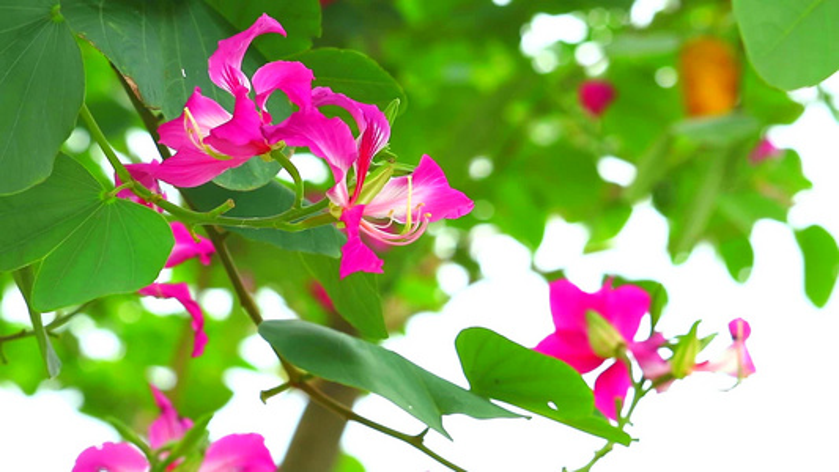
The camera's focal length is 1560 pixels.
the green leaf at x=376, y=373 actual length	6.0 inches
depth to the pink petal at x=421, y=195	34.4 inches
the green leaf at x=376, y=373 / the bauhinia flower at x=367, y=188 distance	4.3 inches
